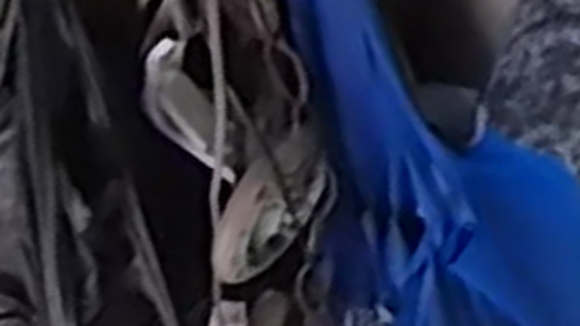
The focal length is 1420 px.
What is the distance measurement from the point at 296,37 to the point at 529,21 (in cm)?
35.4

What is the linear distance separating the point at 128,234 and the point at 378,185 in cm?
16.5

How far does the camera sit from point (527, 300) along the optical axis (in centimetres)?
96.8

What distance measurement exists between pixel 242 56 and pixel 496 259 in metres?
0.211

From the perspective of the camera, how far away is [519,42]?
112.0 centimetres

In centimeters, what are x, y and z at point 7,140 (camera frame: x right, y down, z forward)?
(-15.3, -1.2, 79.0)

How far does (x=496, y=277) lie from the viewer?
3.006 ft

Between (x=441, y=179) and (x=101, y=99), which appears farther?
(x=441, y=179)

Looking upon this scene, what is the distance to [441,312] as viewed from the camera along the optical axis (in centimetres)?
88.9

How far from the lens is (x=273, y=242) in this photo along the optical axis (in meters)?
0.854

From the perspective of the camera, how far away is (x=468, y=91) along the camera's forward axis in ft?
2.945

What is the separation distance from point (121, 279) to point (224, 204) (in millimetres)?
72

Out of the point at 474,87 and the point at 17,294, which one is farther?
the point at 474,87

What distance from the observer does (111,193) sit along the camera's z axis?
0.788m

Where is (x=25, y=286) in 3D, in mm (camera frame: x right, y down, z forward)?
(-147, 69, 807)

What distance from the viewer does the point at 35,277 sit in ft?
2.623

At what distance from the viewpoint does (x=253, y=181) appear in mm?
795

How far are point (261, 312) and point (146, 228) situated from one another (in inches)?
4.79

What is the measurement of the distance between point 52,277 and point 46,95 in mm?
101

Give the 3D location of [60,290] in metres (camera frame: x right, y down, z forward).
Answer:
(-0.126, 0.070, 0.793)
